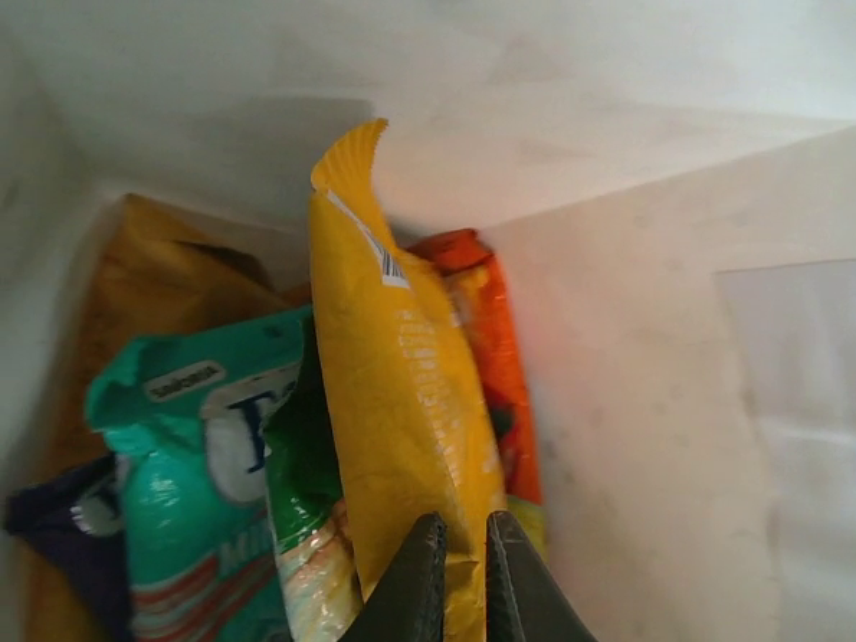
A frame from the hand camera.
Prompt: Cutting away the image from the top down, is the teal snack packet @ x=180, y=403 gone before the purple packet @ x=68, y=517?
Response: yes

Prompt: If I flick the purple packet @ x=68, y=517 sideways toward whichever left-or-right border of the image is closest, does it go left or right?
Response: left

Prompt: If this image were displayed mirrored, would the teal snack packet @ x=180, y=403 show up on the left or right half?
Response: right

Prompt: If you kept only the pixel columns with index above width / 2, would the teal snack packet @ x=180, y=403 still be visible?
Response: no

